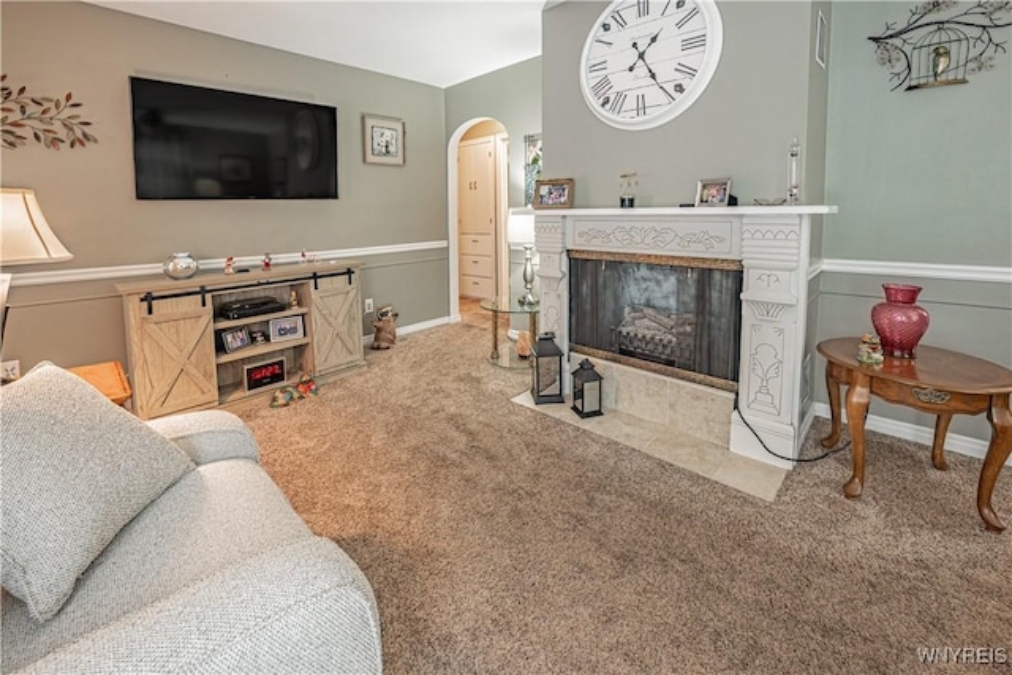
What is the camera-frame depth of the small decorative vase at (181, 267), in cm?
335.4
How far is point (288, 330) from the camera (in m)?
3.77
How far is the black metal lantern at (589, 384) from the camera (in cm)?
315.6
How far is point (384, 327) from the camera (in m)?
4.78
